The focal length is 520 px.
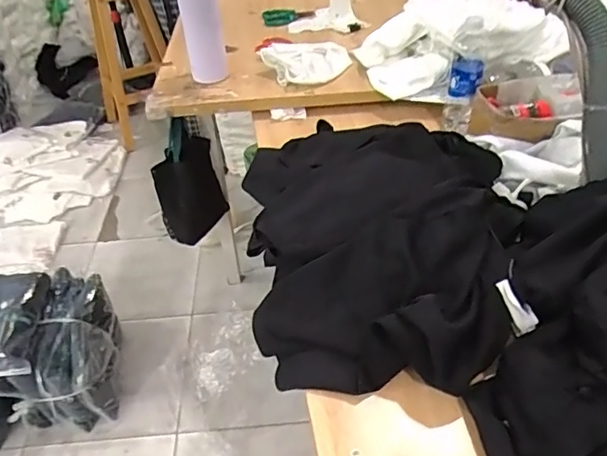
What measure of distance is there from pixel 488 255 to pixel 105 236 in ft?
5.24

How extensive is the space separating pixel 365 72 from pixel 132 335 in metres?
1.02

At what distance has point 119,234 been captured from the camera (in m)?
1.94

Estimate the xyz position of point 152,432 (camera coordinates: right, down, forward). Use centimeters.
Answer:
(-39.4, 53.4, 137.0)

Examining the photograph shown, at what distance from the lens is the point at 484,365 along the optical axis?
0.60 metres

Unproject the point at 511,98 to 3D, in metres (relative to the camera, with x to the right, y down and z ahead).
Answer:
(0.389, -0.242, 0.979)

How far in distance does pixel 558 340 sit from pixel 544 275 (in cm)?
8.2

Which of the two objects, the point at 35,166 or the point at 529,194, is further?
the point at 35,166

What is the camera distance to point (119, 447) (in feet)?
4.33

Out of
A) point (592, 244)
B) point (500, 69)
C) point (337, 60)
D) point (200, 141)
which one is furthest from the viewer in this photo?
point (200, 141)

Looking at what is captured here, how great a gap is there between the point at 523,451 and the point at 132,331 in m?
1.29

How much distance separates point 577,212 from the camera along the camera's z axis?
686 mm

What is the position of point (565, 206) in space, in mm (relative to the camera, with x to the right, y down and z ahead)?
(356, -29, 712)

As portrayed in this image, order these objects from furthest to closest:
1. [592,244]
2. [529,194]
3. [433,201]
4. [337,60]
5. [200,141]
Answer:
[200,141]
[337,60]
[529,194]
[433,201]
[592,244]

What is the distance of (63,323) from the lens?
1.36m

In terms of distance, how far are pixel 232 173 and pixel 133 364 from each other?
1.05 m

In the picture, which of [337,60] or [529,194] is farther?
[337,60]

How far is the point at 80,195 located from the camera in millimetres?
2068

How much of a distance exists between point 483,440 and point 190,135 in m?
1.03

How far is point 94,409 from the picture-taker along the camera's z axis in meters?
1.34

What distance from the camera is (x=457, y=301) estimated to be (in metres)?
0.62

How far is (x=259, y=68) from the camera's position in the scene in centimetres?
121.3

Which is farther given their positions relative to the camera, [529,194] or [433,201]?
[529,194]
